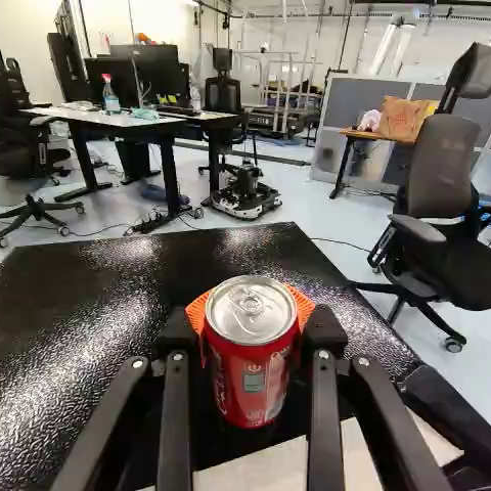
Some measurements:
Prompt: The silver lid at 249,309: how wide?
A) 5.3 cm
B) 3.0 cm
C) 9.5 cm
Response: A

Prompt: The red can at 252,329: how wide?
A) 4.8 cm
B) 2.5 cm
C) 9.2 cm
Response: A

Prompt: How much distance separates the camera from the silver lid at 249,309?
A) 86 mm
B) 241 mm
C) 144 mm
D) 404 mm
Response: C

